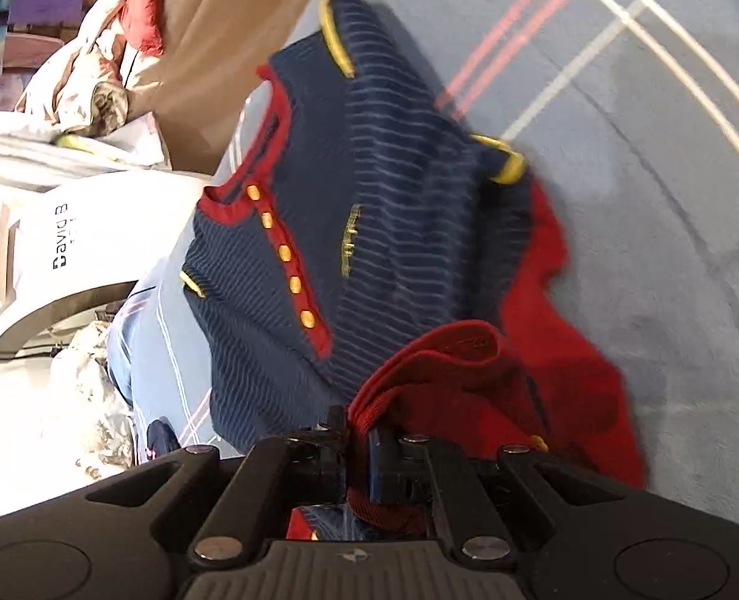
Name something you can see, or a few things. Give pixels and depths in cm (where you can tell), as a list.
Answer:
- tan garment (245, 11): 85.7 cm
- small navy striped polo shirt (385, 249)
- white machine (49, 268): 82.7 cm

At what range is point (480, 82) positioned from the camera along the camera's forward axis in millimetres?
191

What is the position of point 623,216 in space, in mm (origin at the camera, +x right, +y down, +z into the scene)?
(95, -31, 149)

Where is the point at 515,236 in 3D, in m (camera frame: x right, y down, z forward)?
(0.059, -0.026, 0.175)

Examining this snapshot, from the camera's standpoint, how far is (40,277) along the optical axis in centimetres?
81.3

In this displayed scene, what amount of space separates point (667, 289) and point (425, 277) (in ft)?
0.331

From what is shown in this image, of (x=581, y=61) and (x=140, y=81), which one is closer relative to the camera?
(x=581, y=61)

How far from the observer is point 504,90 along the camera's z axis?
18.2cm

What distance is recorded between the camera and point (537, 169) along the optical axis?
0.175 meters

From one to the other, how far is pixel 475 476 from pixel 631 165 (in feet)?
0.433

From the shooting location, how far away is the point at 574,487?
73 millimetres

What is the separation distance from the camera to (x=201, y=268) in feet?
1.406

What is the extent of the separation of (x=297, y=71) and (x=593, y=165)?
20.4 cm

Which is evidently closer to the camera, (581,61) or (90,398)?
(581,61)

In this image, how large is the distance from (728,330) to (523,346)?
80 mm

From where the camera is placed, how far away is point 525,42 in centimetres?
17.0

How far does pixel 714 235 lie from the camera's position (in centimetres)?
12.2

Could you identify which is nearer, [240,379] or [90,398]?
[240,379]
